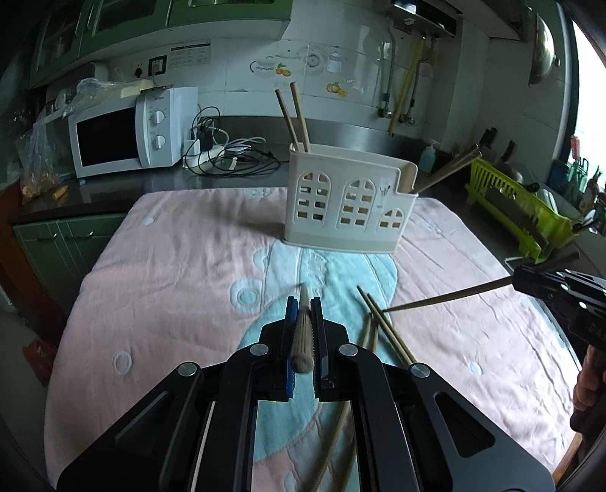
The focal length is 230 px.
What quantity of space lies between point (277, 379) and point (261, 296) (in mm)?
203

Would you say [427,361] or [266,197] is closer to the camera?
[427,361]

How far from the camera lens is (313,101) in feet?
2.87

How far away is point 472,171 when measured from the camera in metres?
0.69

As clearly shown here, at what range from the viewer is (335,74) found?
0.81 meters

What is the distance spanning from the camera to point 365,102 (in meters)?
0.91

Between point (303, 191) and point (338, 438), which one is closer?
point (338, 438)

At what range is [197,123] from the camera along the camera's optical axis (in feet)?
2.47

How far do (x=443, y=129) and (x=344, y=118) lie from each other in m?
0.49

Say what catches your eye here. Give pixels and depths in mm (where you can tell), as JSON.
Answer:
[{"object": "power strip", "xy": [205, 156], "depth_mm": 656}, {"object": "lime-green dish rack", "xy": [519, 206]}, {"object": "white microwave", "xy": [129, 133], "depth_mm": 485}]

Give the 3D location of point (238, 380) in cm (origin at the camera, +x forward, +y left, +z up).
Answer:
(6.3, 2.1, -4.3)

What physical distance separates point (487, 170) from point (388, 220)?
621 mm

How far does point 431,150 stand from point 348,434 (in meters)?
1.11

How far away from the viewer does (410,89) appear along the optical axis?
851mm

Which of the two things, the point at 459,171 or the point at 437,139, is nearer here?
the point at 459,171

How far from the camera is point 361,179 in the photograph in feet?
0.96

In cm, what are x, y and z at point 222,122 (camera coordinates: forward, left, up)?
(84.1, 34.5, 51.3)

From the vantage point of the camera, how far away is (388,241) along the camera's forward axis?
1.175 feet
